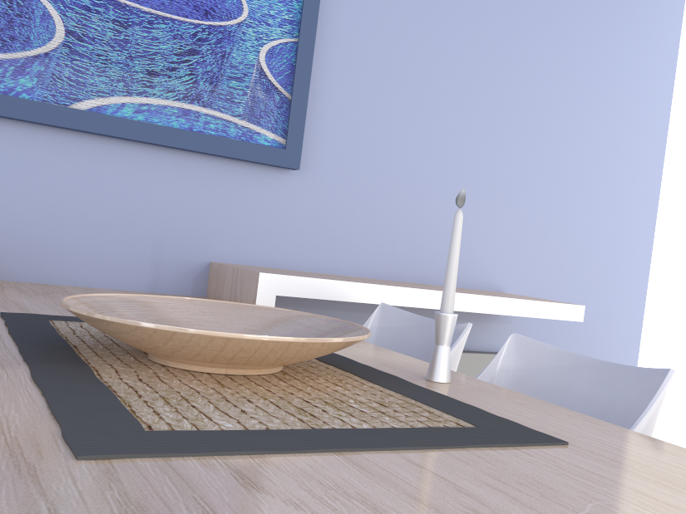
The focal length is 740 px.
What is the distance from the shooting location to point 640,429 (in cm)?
125

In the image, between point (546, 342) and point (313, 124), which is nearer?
point (313, 124)

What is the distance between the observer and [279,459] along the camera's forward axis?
0.72 meters

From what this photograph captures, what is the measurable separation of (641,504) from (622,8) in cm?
312

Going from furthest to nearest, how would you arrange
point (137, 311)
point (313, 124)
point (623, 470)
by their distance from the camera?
point (313, 124), point (137, 311), point (623, 470)

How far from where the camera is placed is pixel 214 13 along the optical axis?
2.41 m

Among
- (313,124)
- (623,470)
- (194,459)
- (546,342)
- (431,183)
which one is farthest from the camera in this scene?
(546,342)

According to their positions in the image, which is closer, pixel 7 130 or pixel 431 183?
pixel 7 130

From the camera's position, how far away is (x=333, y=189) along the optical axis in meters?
2.72

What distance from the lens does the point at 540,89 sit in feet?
10.3

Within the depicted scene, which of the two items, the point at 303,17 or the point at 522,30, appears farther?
the point at 522,30

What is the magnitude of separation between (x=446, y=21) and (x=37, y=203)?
166 cm

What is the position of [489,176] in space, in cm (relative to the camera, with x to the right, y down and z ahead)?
(61, -33, 305)

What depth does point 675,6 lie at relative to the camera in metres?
3.50

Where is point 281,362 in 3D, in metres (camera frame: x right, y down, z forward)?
(-0.09, 0.16, 1.10)

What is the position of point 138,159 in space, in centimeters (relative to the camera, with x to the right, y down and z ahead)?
(-66, -31, 239)

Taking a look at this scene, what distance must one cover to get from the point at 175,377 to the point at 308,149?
1707 mm

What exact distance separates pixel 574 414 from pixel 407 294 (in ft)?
4.02

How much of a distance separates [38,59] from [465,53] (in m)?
1.59

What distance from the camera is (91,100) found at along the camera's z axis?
2248mm

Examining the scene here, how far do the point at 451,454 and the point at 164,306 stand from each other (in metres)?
0.74

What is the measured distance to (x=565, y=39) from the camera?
319cm

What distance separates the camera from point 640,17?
3.39 m
